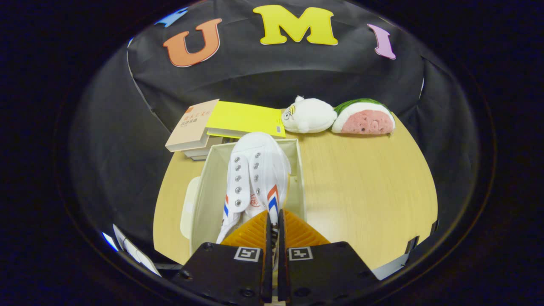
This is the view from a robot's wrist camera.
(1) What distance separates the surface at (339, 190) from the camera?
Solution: about 22.0 cm
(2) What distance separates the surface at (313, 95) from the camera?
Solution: about 52.7 cm
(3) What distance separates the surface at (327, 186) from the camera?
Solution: about 22.9 cm
